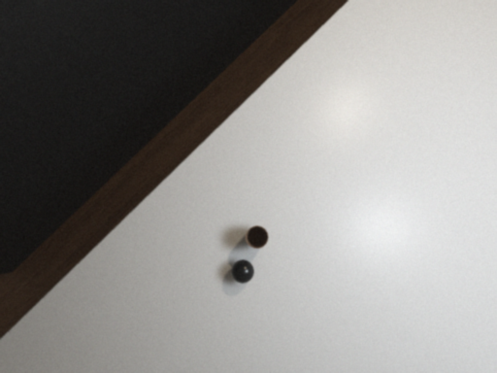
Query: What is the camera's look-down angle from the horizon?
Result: About 82°.
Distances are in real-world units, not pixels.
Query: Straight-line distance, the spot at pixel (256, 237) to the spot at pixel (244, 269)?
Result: About 6.7 cm.
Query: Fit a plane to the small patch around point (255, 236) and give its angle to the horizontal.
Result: About 0°.
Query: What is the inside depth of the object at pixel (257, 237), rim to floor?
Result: About 4.6 cm.
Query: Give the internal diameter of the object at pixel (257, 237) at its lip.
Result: About 3.5 cm.
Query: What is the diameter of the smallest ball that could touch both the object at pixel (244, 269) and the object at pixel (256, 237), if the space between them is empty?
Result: About 2.5 cm.
